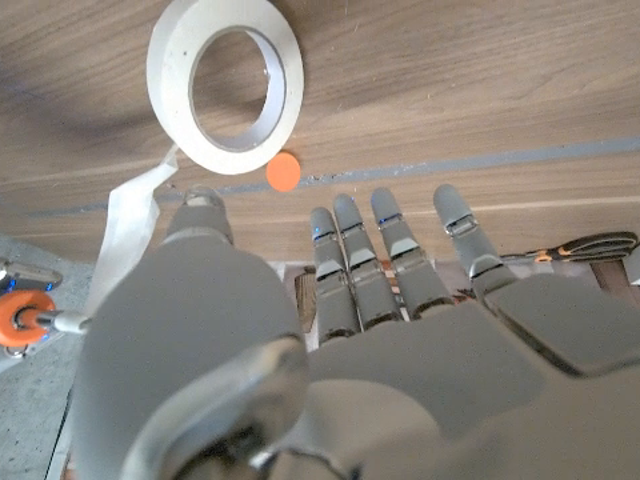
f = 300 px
Input: Can you measure the spot at pixel (75, 111) to the small orange cap at (283, 170)?
a. 53.3 centimeters
b. 25.1 centimeters
Output: b
Input: Camera distance of the small orange cap at (283, 170)?
a. 35.7 centimeters
b. 62.6 centimeters
c. 109.9 centimeters
Output: a
Input: So how far away from us is the spot at pixel (348, 178) in this picture?
a. 18.6 centimeters
b. 39.0 centimeters
c. 82.0 centimeters
d. 172.4 centimeters
Output: b
Input: Figure out the depth difference between the spot at pixel (100, 170) and the closer spot at pixel (620, 186)
a. 24.1 centimeters
b. 7.1 centimeters
c. 44.3 centimeters
d. 13.1 centimeters
Output: d
Input: Of the spot at pixel (75, 111) and the spot at pixel (28, 52), which one is farther from the camera?
a. the spot at pixel (75, 111)
b. the spot at pixel (28, 52)
Output: a
Input: How far off is the spot at pixel (28, 52) from the spot at pixel (520, 178)?
a. 157.5 centimeters
b. 30.6 centimeters
c. 91.2 centimeters
d. 52.8 centimeters
Output: d
Input: Looking at this photo, what's the depth of the spot at pixel (520, 178)?
a. 34.4 centimeters
b. 53.7 centimeters
Output: a
Input: What's the 3D distance the spot at pixel (620, 186) to the spot at pixel (447, 155)?
a. 20.4 centimeters
b. 44.1 centimeters
c. 13.8 centimeters
d. 30.0 centimeters
Output: a
